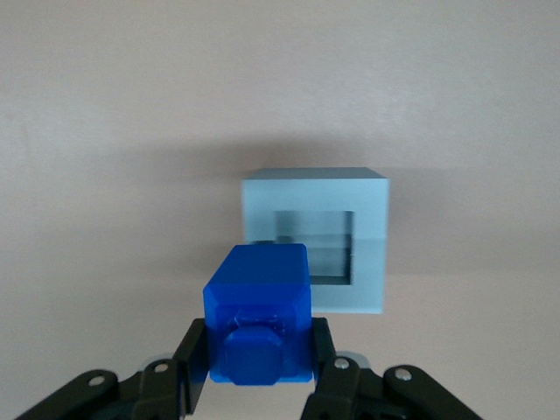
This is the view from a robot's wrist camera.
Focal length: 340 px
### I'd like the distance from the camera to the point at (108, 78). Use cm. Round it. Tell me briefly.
The distance between the lens and the point at (108, 78) is 28cm.

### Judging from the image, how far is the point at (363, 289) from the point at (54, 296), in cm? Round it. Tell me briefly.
The 3D distance between the point at (363, 289) and the point at (54, 296) comes to 30cm.

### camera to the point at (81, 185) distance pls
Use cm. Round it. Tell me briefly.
The camera is separated from the point at (81, 185) by 30cm.

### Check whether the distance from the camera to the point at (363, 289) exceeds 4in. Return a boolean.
True

